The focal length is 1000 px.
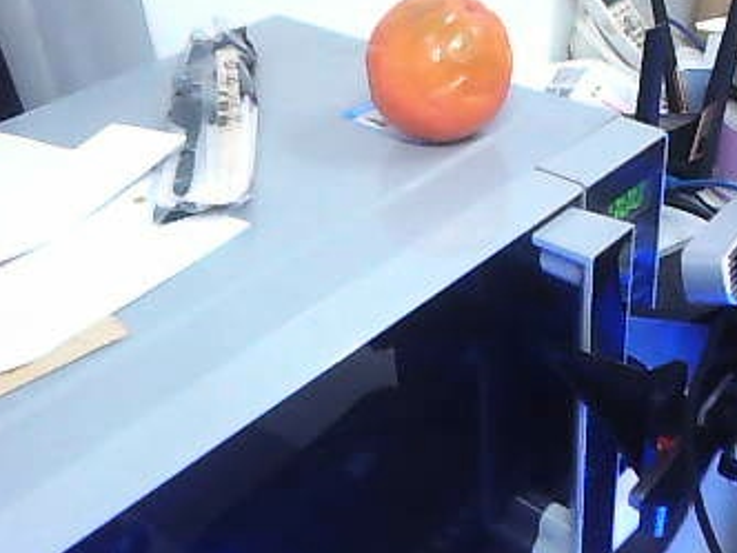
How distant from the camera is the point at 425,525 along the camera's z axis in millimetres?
528

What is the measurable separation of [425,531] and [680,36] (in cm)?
78.8

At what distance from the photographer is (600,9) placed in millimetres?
1128

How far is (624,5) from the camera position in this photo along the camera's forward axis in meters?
1.133

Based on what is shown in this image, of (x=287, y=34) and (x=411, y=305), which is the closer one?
(x=411, y=305)

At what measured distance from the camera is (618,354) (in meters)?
0.501

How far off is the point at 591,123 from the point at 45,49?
60.0 centimetres

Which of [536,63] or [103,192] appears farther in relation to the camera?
[536,63]

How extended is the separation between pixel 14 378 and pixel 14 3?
615 mm

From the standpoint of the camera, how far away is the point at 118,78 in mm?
631

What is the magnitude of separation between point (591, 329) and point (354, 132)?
0.571 ft

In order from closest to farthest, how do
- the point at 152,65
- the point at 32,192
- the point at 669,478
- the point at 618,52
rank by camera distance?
the point at 669,478 → the point at 32,192 → the point at 152,65 → the point at 618,52

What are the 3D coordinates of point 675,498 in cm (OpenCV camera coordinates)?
(12.9, 9.3, 41.9)

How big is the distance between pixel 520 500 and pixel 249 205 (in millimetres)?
239

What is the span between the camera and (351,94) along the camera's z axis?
1.949 ft

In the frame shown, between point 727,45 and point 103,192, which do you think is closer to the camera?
point 103,192

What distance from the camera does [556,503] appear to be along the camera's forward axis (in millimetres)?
576

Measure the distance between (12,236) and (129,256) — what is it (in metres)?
0.061

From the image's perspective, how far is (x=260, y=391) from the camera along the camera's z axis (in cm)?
38.3

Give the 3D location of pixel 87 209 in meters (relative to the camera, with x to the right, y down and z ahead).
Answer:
(-0.136, -0.032, 0.496)

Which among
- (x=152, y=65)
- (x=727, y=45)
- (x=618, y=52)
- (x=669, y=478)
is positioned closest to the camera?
(x=669, y=478)

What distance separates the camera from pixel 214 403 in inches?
14.95

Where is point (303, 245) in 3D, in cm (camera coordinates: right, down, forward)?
(-3.0, -1.4, 46.3)
